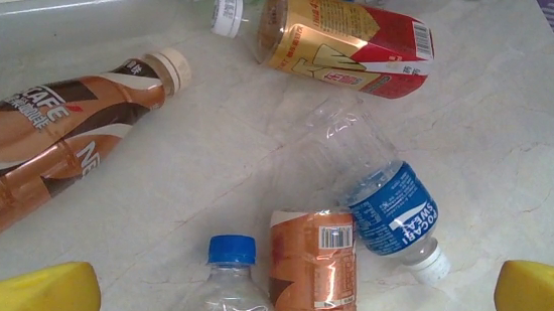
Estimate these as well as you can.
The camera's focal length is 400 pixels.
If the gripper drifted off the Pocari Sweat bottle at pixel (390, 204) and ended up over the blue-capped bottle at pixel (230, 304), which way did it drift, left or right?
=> left
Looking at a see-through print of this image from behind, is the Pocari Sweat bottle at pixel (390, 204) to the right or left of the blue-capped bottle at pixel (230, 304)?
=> left
